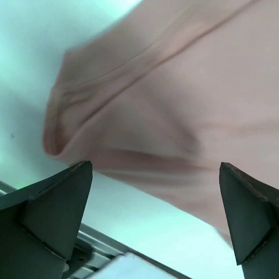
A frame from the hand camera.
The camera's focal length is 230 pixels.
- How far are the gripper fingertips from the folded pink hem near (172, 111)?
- About 4.7 centimetres
